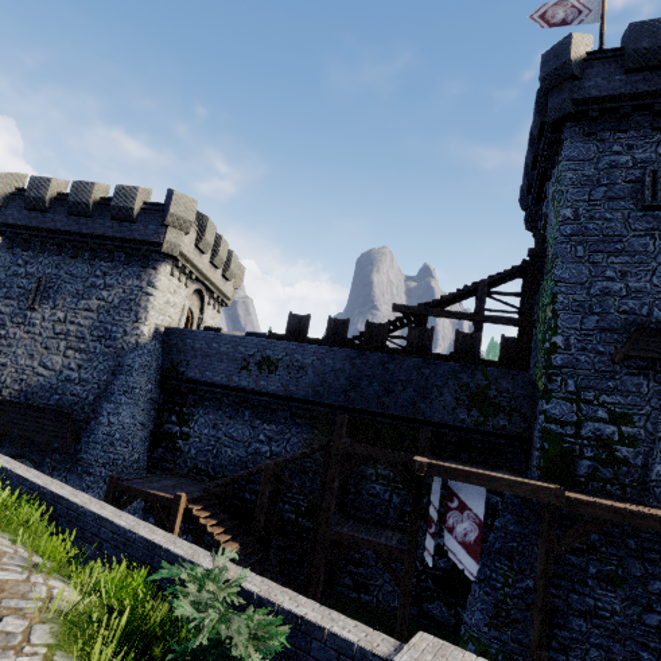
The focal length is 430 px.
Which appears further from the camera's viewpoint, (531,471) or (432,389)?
(432,389)

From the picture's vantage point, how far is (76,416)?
66.0ft

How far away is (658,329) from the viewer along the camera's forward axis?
15.3m

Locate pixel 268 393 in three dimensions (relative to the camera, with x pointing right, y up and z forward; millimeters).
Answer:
(-3024, -3026, 20279)

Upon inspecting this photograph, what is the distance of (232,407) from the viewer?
21085 millimetres

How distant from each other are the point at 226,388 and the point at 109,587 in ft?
52.1

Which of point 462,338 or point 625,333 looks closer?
point 625,333

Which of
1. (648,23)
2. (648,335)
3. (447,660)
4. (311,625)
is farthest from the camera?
(648,23)

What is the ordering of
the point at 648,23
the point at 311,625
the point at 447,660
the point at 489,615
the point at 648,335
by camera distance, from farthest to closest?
the point at 648,23
the point at 648,335
the point at 489,615
the point at 311,625
the point at 447,660

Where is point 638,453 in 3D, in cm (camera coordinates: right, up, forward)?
(976, -393, 1463)

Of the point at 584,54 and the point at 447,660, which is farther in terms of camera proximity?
the point at 584,54

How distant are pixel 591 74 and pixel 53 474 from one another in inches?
1133

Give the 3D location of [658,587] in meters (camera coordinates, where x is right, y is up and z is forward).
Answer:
(9.33, -7.39, 13.16)

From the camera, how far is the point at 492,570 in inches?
559

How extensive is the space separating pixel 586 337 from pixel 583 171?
645 centimetres

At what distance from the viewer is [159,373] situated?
21665 millimetres

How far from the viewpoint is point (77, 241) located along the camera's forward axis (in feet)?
70.9

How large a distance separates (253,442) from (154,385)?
5.80 metres

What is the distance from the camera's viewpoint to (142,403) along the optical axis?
795 inches

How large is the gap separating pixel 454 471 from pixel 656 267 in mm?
10101

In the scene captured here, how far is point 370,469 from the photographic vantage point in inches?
749

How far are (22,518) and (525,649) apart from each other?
550 inches

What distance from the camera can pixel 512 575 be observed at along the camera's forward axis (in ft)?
45.3
